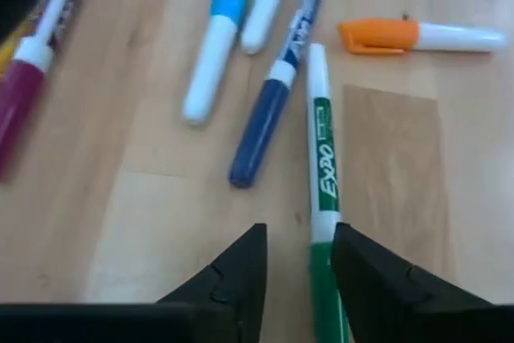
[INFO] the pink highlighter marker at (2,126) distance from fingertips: 113 mm
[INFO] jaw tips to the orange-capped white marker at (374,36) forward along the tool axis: 71 mm
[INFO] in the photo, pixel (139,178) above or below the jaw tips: above
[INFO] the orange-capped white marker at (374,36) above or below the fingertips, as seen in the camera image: above
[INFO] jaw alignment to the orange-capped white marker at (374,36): right 38 mm, then up 69 mm
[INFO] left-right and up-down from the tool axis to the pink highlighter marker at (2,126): left 106 mm, then up 35 mm
